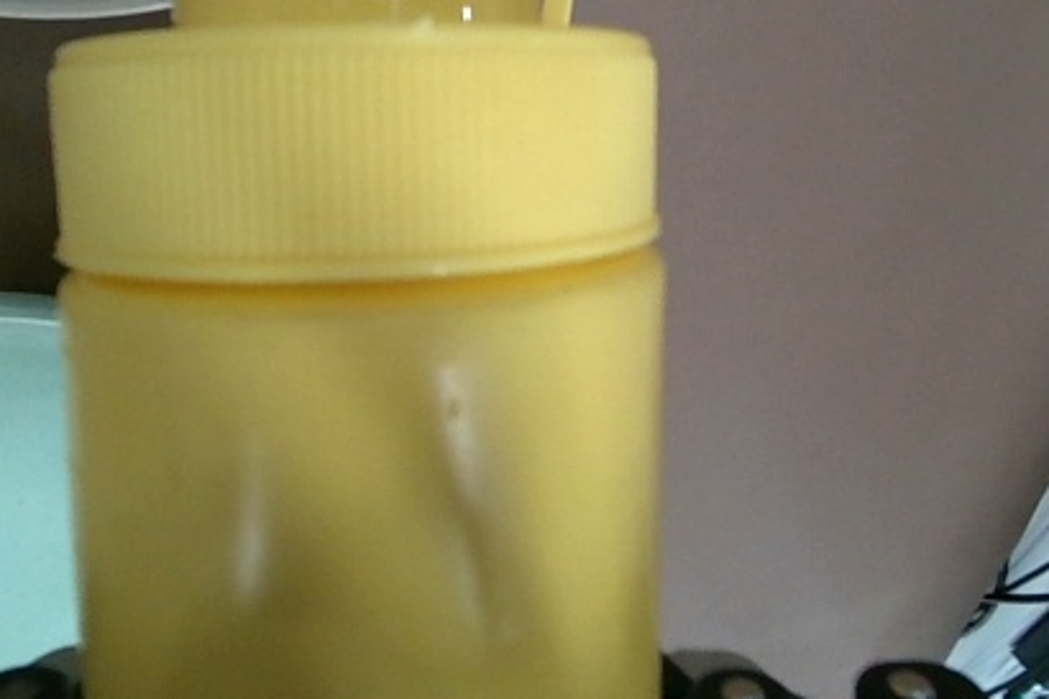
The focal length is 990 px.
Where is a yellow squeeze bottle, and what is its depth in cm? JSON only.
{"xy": [364, 288], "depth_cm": 7.8}
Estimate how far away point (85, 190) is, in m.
0.085
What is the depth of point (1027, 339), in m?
0.442
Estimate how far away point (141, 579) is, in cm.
8.4
